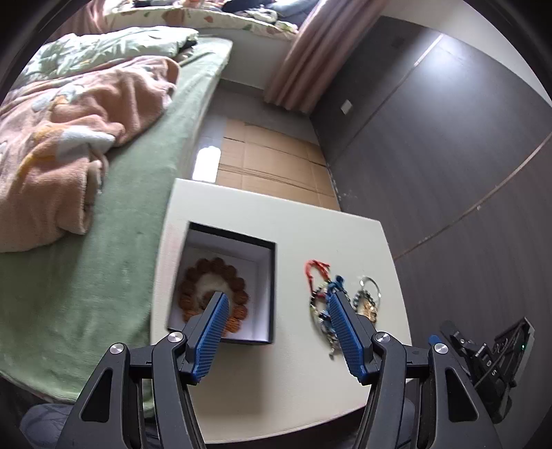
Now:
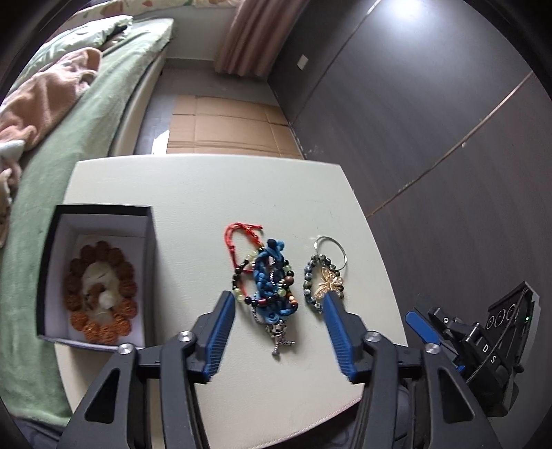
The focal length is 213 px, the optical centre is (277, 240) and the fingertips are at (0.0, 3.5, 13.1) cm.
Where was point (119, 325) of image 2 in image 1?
[231, 324]
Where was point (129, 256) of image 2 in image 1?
[240, 273]
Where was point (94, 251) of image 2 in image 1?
[212, 265]
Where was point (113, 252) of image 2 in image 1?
[231, 268]
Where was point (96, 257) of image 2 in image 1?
[212, 269]
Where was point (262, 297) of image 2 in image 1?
[330, 314]
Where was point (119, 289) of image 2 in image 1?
[234, 298]
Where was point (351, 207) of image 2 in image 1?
[386, 257]
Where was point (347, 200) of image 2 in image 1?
[384, 251]
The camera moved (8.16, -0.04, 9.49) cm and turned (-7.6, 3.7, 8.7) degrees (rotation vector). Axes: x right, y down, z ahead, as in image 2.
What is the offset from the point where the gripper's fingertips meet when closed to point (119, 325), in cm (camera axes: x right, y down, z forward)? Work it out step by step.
Same point in image 1: (231, 324)
Lens distortion: too large to triangulate
Estimated depth ≈ 13.6 cm
Right of the camera ≈ -13.8 cm
Down from the camera ≈ 7.4 cm
From the fingertips = (right, down, depth) − fingertips = (-13.8, 7.4, 13.6) − (0.0, 3.5, 13.1) = (-13.8, 3.9, 0.5) cm
Between the fingers? no
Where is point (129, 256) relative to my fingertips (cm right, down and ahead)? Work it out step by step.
Same point in image 1: (240, 273)
Lens distortion: too large to triangulate
Estimated depth ≈ 16.7 cm
Right of the camera ≈ -14.1 cm
Down from the camera ≈ 1.6 cm
From the fingertips = (right, down, depth) − fingertips = (-14.1, 1.6, 16.7) − (0.0, 3.5, 13.1) = (-14.1, -1.9, 3.6) cm
Between the fingers? no
